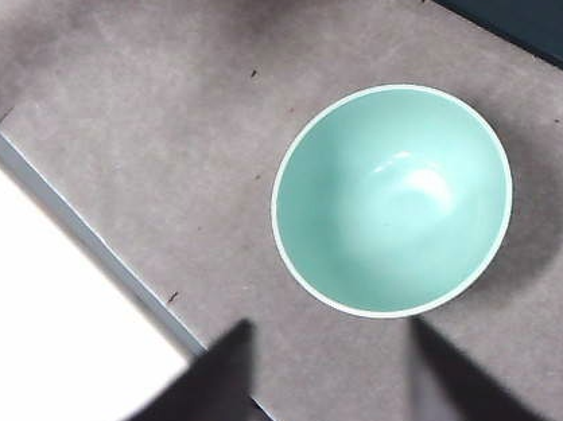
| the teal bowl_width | 12cm |
